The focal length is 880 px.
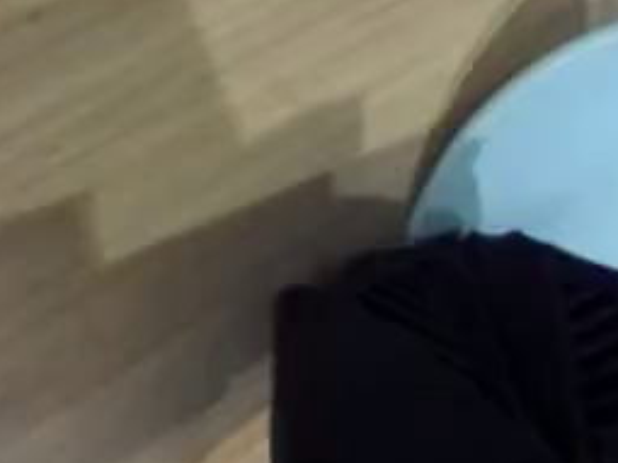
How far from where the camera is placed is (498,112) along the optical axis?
198 millimetres

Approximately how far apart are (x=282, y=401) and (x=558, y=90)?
0.094 meters

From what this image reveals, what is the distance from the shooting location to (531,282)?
17.4 cm

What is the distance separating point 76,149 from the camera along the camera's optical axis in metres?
0.125

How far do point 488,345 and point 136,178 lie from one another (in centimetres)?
7.0

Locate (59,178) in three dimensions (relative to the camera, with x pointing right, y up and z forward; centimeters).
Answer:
(-3.6, 0.8, 12.5)

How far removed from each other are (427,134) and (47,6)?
0.100 meters

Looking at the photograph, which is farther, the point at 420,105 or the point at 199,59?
the point at 420,105

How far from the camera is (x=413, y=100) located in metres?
0.183

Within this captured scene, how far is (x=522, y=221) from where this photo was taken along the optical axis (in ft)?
0.663

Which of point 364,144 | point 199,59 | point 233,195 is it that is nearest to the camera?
point 199,59

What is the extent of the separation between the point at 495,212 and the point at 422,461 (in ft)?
0.261

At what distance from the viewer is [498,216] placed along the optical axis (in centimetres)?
20.0

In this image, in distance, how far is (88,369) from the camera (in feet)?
0.487

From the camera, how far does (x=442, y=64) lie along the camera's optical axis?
185 mm

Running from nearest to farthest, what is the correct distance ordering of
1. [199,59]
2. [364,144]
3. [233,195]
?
[199,59] < [233,195] < [364,144]

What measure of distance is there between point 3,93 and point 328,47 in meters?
0.063

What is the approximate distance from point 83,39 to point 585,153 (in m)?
0.123

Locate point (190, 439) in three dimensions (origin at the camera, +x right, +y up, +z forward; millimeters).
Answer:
(-24, -42, 179)

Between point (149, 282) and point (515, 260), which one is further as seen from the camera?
point (515, 260)

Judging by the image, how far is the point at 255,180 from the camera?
0.158 m

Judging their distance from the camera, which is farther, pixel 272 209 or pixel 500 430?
pixel 272 209

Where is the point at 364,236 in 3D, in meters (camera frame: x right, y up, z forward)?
(0.012, -0.001, 0.192)
